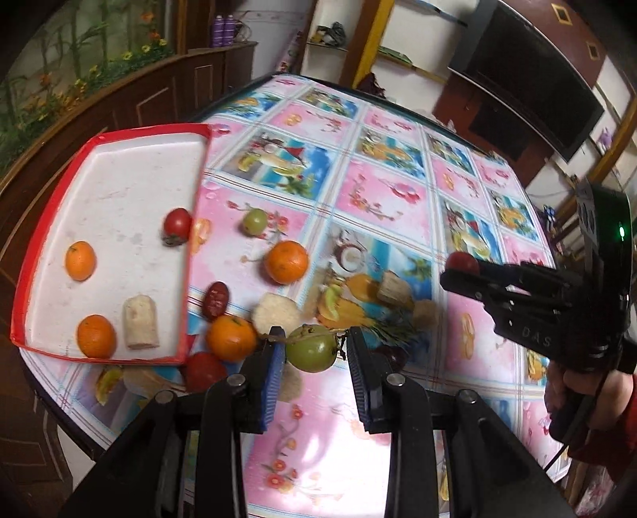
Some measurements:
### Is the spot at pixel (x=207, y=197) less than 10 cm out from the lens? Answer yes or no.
No.

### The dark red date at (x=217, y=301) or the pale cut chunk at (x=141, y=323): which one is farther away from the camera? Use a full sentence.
Of the dark red date at (x=217, y=301) and the pale cut chunk at (x=141, y=323), the one with the larger depth is the dark red date.

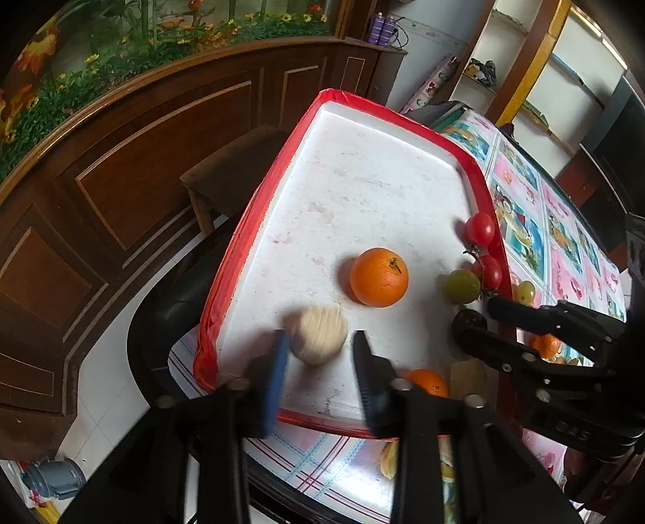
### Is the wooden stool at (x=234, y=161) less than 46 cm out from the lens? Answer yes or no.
No.

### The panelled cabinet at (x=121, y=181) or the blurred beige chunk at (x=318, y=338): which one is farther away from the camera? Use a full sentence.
Of the panelled cabinet at (x=121, y=181) and the blurred beige chunk at (x=318, y=338), the one with the larger depth is the panelled cabinet.

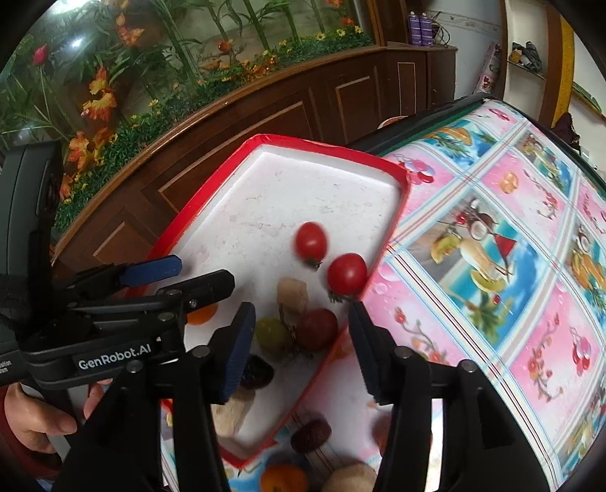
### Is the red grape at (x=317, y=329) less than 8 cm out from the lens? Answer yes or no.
No.

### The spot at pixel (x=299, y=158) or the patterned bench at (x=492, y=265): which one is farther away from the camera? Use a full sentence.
Of the spot at pixel (x=299, y=158) and the patterned bench at (x=492, y=265), the one with the larger depth is the spot at pixel (x=299, y=158).

